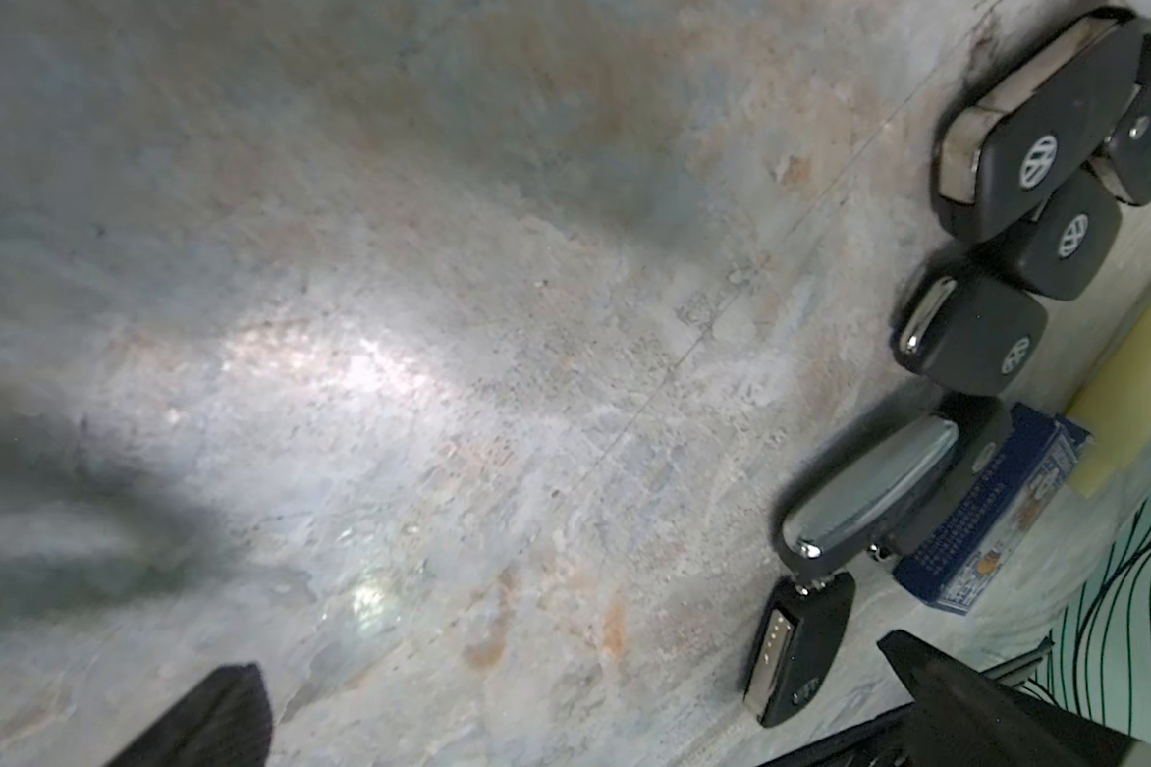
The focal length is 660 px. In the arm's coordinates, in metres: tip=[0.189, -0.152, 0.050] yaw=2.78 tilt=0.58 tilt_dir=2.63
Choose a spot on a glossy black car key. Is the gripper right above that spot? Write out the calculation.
Glossy black car key: at (807, 610)
Where the gripper would land: (461, 494)
Gap right in the picture ~ 0.107 m
Gap up in the picture ~ -0.099 m
Picture right, in the arm's axes = (cos(yaw), sin(yaw)) = (cos(2.78), sin(2.78)) = (-0.935, 0.354)
Picture up, in the arm's axes = (-sin(yaw), cos(yaw)) = (-0.354, -0.935)
Move = gap right * picture right + gap up * picture up = 0.107 * (-0.935, 0.354) + (-0.099) * (-0.354, -0.935) = (-0.065, 0.130) m
New position = tip + move = (0.189, -0.152) + (-0.065, 0.130) = (0.124, -0.022) m
Distance to move = sqrt((-0.065)**2 + 0.130**2) = 0.145 m
Lined up (within 0.02 m)? 0.145 >= 0.02, so no
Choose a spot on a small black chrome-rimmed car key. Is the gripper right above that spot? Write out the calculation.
Small black chrome-rimmed car key: at (971, 327)
Where the gripper would land: (461, 494)
Gap right in the picture ~ 0.147 m
Gap up in the picture ~ -0.006 m, ignoring height (the point only appears above the landing spot because of the viewpoint)
Picture right, in the arm's axes = (cos(yaw), sin(yaw)) = (cos(2.78), sin(2.78)) = (-0.935, 0.354)
Picture up, in the arm's axes = (-sin(yaw), cos(yaw)) = (-0.354, -0.935)
Move = gap right * picture right + gap up * picture up = 0.147 * (-0.935, 0.354) + (-0.006) * (-0.354, -0.935) = (-0.135, 0.058) m
New position = tip + move = (0.189, -0.152) + (-0.135, 0.058) = (0.054, -0.094) m
Distance to move = sqrt((-0.135)**2 + 0.058**2) = 0.147 m
Lined up (within 0.02 m)? 0.147 >= 0.02, so no
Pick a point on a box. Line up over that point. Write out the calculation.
Box: at (945, 573)
Where the gripper would land: (461, 494)
Gap right in the picture ~ 0.198 m
Gap up in the picture ~ -0.140 m
Picture right, in the arm's axes = (cos(yaw), sin(yaw)) = (cos(2.78), sin(2.78)) = (-0.935, 0.354)
Picture up, in the arm's axes = (-sin(yaw), cos(yaw)) = (-0.354, -0.935)
Move = gap right * picture right + gap up * picture up = 0.198 * (-0.935, 0.354) + (-0.140) * (-0.354, -0.935) = (-0.136, 0.201) m
New position = tip + move = (0.189, -0.152) + (-0.136, 0.201) = (0.053, 0.049) m
Distance to move = sqrt((-0.136)**2 + 0.201**2) = 0.243 m
Lined up before moving (within 0.02 m)? 0.243 >= 0.02, so no
